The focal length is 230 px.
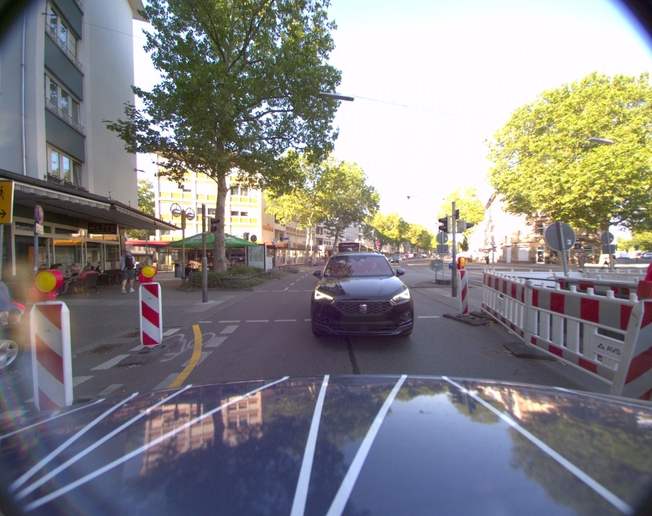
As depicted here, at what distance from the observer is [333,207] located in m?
29.5

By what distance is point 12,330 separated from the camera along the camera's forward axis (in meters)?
1.95

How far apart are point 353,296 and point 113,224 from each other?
14.8 meters

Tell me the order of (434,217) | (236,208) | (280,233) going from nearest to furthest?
(236,208) → (280,233) → (434,217)

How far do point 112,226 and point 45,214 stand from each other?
8.52 feet

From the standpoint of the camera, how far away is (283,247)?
117 ft

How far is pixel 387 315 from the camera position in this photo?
11.4 feet

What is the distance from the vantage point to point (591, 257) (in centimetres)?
3741

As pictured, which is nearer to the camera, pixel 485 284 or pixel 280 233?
pixel 485 284

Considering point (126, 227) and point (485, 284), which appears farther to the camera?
point (126, 227)

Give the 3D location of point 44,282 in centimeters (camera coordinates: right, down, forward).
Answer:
(-1008, 77, 817)

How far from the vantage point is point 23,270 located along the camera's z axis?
29.3 feet

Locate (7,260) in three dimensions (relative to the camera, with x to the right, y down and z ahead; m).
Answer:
(-11.24, -0.02, 8.06)

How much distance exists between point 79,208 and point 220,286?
6.00 m

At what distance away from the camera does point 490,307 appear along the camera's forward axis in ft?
16.1

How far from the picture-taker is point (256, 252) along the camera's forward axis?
1674cm

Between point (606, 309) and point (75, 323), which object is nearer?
point (606, 309)

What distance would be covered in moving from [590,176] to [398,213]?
58.0 meters

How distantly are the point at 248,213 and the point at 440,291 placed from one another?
2852cm

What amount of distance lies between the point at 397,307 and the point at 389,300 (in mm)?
160

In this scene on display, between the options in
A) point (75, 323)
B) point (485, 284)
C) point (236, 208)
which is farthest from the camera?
point (236, 208)

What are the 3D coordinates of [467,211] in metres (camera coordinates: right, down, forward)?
(31.07, -10.91, 50.66)

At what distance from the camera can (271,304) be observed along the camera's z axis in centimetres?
804
